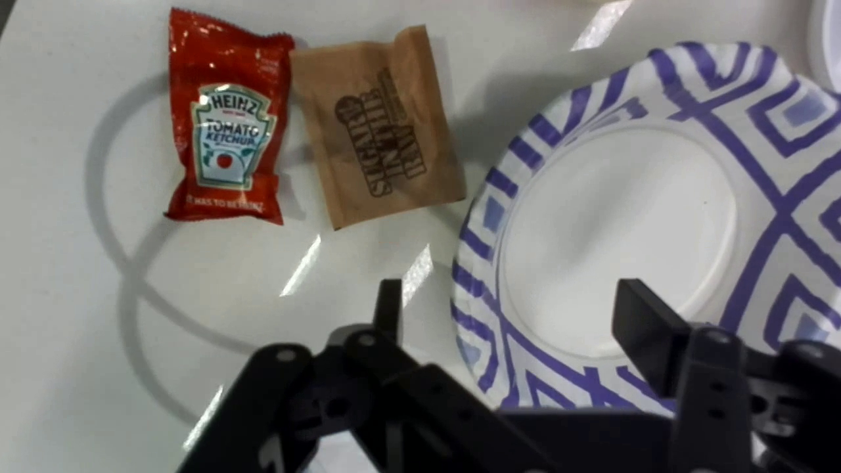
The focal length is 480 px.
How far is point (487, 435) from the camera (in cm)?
7.9
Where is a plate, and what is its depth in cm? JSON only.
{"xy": [625, 236], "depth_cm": 20.2}
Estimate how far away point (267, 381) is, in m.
0.102
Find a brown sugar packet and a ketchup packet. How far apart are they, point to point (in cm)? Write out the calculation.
Brown sugar packet: pixel (378, 128), depth ≈ 16.3 cm
Ketchup packet: pixel (230, 125), depth ≈ 16.2 cm
Gap in the image plane ≈ 4.9 cm
Depth gap = 16.3 - 16.2 = 0.1 cm
Distance = √(gap in the image plane² + depth gap²) = √(4.9² + 0.1²) = 4.9 cm
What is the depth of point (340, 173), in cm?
16.8
